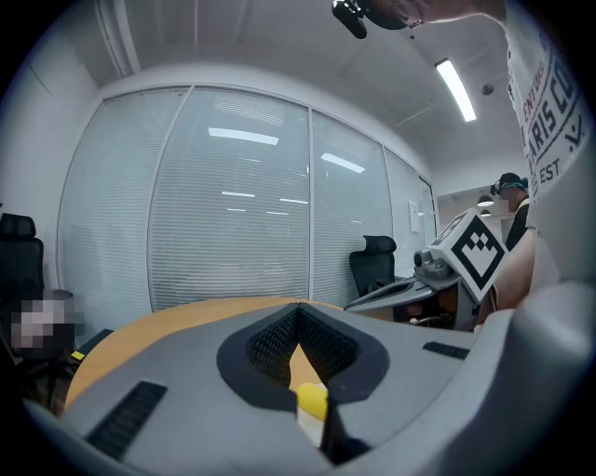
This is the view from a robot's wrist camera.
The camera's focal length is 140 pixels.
### the spot at pixel (351, 252) vs the spot at pixel (375, 199), which is further away
the spot at pixel (375, 199)

### How far is the spot at pixel (167, 240) away from the spot at pixel (392, 161)? Round it.
approximately 97 inches

### The spot at pixel (194, 139) closer than 10 inches to the lens? (yes/no)
no

### Give the depth of the spot at pixel (392, 161) relative to the camera. Round it.
approximately 61 inches

### What's the z-distance of the spot at pixel (167, 240) from the camera? Round it.
approximately 26 inches

### Find the real distance, not the image one, between the spot at pixel (194, 139) and the spot at pixel (375, 199). Round it.
approximately 65 inches

